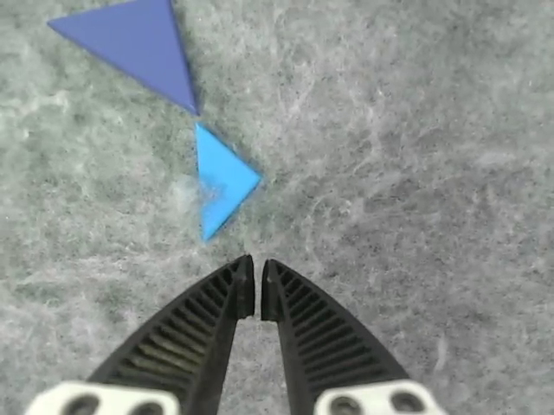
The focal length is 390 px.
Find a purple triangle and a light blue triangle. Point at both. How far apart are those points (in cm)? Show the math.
Purple triangle: pixel (139, 44), depth ≈ 15.4 cm
Light blue triangle: pixel (221, 181), depth ≈ 15.7 cm
Difference across the image ≈ 6.2 cm
Depth difference = 15.7 − 15.4 = 0.3 cm
Distance = √(difference across the image² + depth difference²) = √(6.2² + 0.3²) = 6.2 cm
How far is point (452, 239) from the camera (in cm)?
16.5
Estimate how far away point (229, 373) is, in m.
0.164
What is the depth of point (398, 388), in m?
0.077
